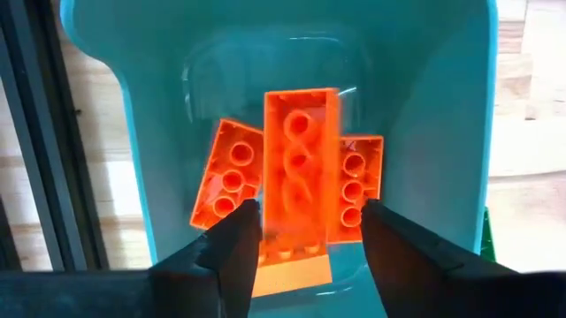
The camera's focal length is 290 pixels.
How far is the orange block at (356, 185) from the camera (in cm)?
16.9
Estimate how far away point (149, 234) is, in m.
0.134
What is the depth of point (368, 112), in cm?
17.6
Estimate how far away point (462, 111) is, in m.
0.114
